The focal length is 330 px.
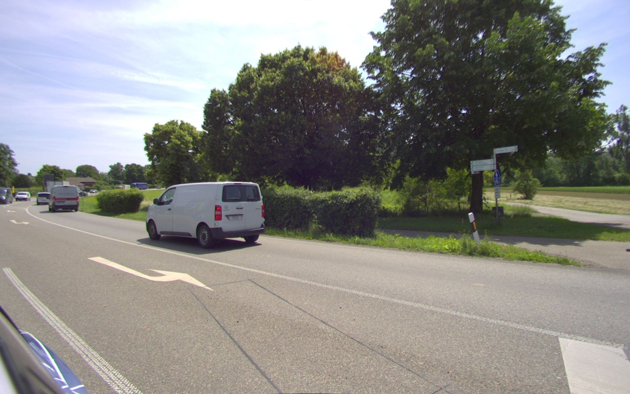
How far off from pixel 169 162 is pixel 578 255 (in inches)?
1191

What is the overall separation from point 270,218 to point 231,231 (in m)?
1.27

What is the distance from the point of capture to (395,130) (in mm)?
17505

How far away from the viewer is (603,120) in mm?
13220

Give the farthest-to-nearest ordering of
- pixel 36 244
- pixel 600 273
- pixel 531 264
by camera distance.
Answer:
pixel 36 244 → pixel 531 264 → pixel 600 273

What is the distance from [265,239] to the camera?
29.6 ft

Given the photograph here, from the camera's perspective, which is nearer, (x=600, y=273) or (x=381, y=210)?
(x=600, y=273)

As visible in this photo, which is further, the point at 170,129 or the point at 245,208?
the point at 170,129

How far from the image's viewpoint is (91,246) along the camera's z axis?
34.0ft

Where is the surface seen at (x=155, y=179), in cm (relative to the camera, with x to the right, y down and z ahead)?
(-1721, -178, 3639)

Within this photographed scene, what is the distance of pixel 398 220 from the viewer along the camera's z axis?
1763 cm

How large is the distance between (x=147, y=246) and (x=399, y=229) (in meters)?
9.63

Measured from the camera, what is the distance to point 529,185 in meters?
46.5

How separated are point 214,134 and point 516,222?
16.2 meters

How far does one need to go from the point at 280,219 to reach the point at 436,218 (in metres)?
12.3

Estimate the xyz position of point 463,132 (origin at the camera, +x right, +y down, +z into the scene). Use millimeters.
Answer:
(7093, -2856, 15105)

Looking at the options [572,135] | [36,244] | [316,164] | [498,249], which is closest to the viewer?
[498,249]

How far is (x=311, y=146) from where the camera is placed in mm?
16616

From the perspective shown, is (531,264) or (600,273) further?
(531,264)

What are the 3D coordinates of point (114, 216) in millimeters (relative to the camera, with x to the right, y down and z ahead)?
(-15519, 1572, 25977)

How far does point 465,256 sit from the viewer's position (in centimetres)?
790

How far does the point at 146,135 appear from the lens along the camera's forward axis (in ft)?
109

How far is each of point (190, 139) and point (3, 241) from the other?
22.4 m
